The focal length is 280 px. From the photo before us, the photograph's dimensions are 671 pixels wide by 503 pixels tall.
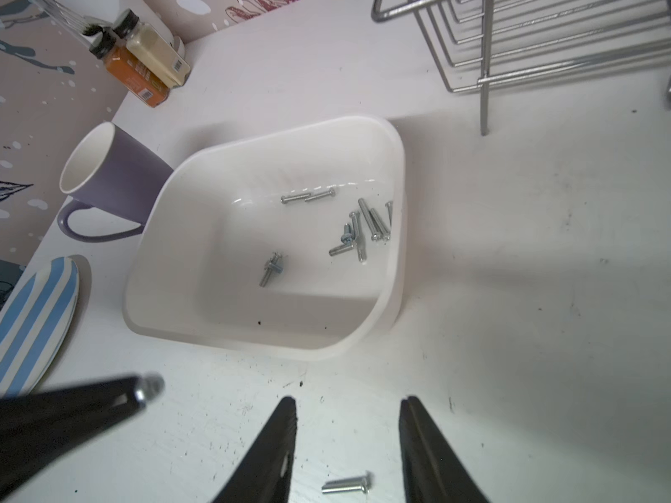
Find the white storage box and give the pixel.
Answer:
(398, 208)

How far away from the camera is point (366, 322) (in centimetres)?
14.8

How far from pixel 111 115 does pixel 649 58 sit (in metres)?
0.883

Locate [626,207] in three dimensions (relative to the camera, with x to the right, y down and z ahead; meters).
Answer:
(0.182, -0.026, 0.169)

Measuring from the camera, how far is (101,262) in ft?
1.364

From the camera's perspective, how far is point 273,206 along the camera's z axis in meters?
0.302

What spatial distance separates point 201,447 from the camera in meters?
0.240

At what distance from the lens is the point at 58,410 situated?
0.093 metres

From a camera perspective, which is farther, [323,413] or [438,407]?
[323,413]

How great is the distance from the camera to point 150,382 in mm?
110

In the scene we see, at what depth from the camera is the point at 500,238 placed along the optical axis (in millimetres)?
195

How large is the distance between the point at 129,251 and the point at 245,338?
25.0 cm

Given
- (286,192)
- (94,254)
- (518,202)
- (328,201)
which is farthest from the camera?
(94,254)

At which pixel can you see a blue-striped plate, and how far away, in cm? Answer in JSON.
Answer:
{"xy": [29, 322], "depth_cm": 43.6}

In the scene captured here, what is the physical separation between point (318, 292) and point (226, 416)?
0.123 meters

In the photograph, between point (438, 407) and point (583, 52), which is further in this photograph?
point (583, 52)

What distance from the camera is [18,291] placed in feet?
1.551

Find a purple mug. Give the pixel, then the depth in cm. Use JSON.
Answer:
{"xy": [111, 175], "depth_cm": 28.5}

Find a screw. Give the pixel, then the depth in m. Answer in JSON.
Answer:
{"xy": [152, 387], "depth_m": 0.108}

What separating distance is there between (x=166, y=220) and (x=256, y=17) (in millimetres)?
418

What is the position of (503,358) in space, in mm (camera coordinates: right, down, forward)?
(103, 61, 170)
